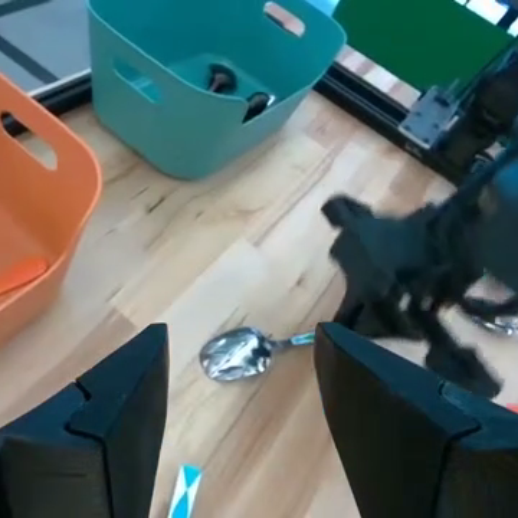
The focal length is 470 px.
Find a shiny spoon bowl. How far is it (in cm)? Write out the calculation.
Position in the image: (235, 354)
Opposite edges: (251, 327), (262, 372)
Span in the image = √((262 - 251)² + (372 - 327)²) = 46 px
True span ≈ 3.7 cm
Distance from the camera = focal length × true span / span in the image = 470 × 3.7 / 46 = 37.8 cm
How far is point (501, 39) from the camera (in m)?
1.467
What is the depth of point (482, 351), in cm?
46.4
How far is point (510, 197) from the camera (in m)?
0.220
